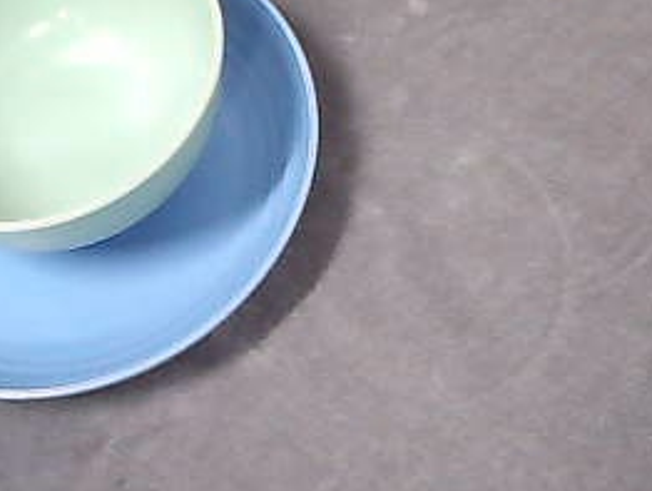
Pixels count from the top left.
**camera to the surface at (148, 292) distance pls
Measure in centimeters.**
40 cm

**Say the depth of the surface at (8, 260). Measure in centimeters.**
41 cm

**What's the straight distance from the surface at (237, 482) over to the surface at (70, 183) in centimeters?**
14 cm

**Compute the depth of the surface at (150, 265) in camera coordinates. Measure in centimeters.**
40 cm

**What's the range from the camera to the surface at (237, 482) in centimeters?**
37 cm

